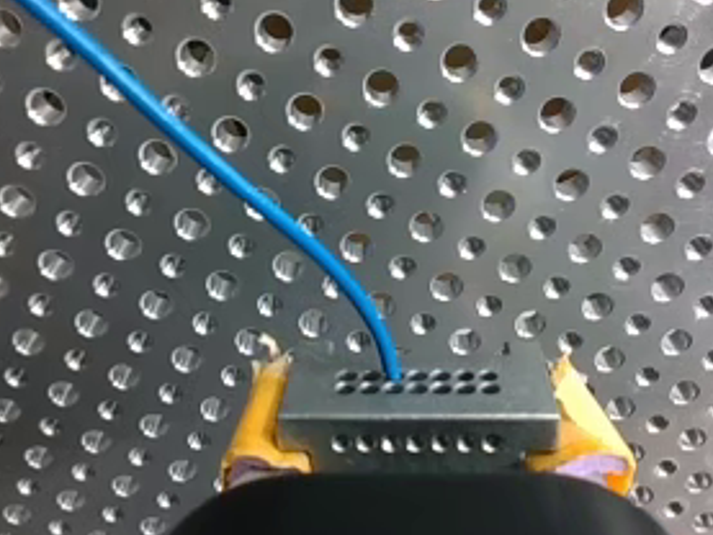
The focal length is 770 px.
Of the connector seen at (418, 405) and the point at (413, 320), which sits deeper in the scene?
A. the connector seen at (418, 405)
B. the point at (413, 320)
B
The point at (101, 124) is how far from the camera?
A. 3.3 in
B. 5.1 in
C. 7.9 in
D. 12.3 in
C
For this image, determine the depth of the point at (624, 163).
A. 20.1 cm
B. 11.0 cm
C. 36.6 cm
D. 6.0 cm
A
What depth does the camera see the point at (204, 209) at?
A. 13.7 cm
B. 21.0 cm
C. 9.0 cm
B
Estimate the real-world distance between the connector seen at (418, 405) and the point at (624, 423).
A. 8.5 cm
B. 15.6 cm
B
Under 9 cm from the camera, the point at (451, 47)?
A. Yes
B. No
B
